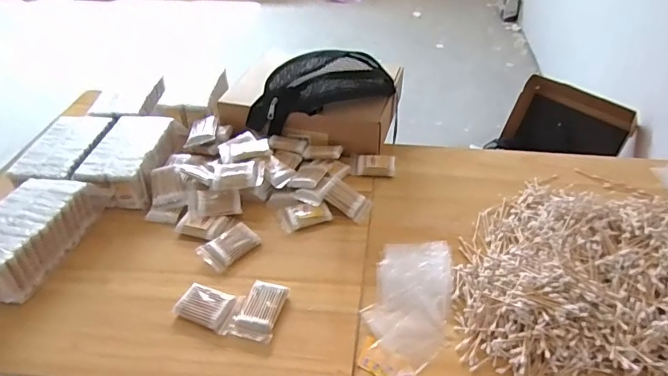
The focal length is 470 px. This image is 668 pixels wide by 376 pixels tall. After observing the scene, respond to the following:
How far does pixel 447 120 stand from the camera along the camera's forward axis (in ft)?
6.924

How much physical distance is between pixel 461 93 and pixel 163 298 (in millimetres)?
1976

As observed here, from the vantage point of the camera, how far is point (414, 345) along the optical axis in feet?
2.101

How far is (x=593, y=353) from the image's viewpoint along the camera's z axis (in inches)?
23.73

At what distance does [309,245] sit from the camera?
795 mm

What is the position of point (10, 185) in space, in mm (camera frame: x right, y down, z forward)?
(-584, -4, 861)

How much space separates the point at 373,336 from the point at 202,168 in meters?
0.474

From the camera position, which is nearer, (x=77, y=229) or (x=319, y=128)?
(x=77, y=229)

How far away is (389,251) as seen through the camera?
2.489 ft

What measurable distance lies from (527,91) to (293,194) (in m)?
1.097

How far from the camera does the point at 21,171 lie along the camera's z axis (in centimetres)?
86.5

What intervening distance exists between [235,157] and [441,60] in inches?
82.30

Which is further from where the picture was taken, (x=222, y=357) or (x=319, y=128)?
(x=319, y=128)

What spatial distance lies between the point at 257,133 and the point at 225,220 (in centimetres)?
21.9

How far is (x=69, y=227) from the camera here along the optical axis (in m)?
0.803

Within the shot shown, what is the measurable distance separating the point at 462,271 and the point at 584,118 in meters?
1.012

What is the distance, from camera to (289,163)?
932 mm

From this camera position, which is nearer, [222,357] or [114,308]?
[222,357]

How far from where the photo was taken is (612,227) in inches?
28.07

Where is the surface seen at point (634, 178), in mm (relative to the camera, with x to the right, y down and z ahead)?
(590, -18, 902)

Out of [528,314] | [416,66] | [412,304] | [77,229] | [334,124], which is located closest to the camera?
[528,314]

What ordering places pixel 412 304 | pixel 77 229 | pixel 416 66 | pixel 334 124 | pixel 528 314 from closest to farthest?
pixel 528 314 < pixel 412 304 < pixel 77 229 < pixel 334 124 < pixel 416 66

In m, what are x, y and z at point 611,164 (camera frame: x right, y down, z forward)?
(0.564, -0.048, 0.936)
